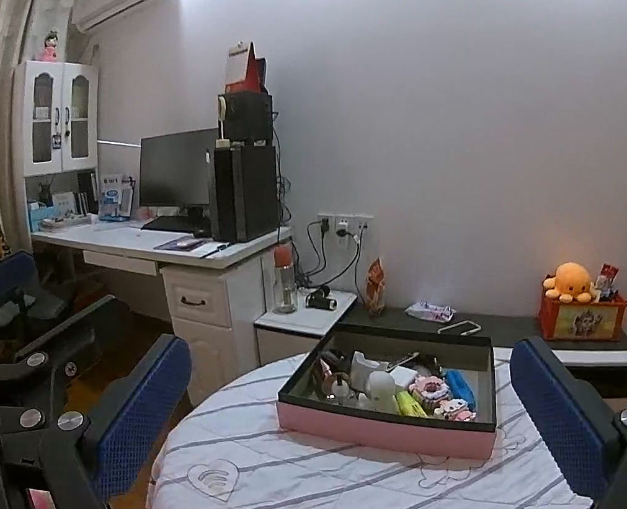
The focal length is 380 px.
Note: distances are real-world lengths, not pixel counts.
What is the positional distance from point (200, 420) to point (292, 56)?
1.524 meters

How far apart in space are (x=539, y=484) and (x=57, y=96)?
267.8 centimetres

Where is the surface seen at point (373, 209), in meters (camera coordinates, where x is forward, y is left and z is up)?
(1.572, -0.249, 0.187)

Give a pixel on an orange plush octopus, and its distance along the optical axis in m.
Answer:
(572, 279), 1.134 m

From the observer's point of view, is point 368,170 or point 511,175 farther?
point 368,170

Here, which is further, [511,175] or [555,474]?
[511,175]

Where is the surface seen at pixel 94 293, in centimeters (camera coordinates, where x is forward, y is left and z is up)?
(229.1, 149.0, -28.2)

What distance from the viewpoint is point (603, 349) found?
1.057 meters

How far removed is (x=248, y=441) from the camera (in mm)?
456

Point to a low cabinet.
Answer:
(541, 332)

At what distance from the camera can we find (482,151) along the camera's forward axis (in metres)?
1.338

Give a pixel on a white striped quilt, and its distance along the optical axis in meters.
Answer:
[355, 507], 0.345 meters

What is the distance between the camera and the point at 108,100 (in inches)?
81.87

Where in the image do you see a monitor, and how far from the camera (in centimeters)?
(173, 178), 174.3 centimeters

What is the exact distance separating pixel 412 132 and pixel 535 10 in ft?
2.460

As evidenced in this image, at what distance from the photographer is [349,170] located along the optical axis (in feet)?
5.155

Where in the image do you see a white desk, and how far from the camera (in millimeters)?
(157, 248), 1402 millimeters

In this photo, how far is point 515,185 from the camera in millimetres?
1319

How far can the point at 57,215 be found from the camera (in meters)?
2.048

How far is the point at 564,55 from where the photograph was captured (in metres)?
1.098

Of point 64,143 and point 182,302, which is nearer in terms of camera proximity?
point 182,302

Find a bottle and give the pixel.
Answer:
[284, 278]

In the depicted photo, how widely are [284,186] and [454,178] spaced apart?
0.745 metres
